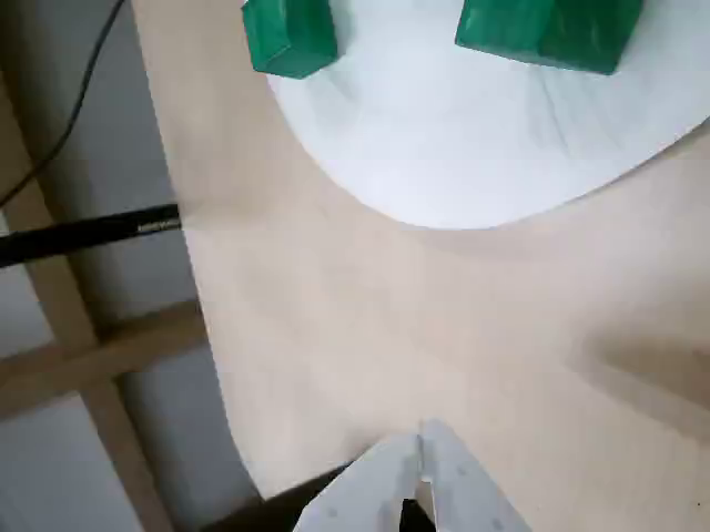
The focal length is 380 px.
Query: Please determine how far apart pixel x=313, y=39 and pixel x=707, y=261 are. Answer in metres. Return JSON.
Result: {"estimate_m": 0.111}
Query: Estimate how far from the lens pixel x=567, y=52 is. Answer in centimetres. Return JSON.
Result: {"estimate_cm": 6.3}
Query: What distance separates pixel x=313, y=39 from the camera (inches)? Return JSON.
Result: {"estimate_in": 4.5}
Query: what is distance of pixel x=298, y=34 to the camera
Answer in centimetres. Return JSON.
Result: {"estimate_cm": 11.4}
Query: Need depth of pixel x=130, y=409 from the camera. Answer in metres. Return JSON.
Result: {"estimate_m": 0.769}
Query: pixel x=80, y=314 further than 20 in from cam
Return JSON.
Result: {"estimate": true}
